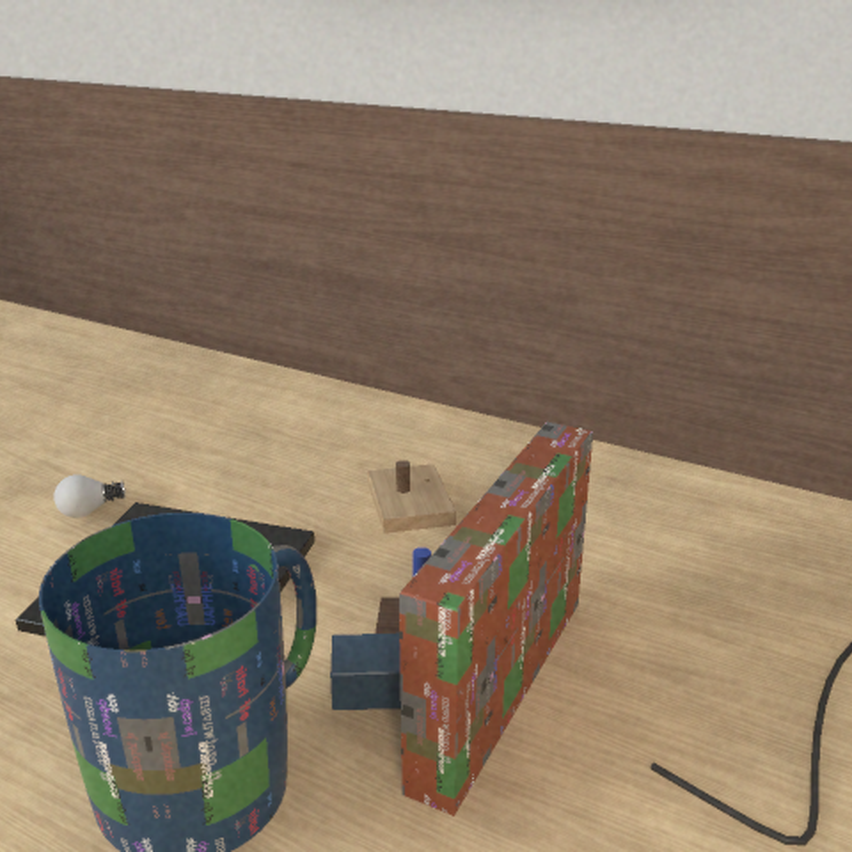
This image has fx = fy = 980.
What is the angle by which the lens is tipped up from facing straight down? About 63 deg.
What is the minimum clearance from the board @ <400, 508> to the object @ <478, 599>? About 3.4 in.
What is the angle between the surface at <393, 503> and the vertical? About 90 deg.
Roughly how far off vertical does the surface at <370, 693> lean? About 0 deg.
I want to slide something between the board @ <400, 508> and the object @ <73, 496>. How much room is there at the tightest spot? About 6.6 in.
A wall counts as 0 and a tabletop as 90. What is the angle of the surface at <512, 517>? About 89 deg.
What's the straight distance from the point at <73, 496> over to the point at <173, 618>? About 8.3 in.
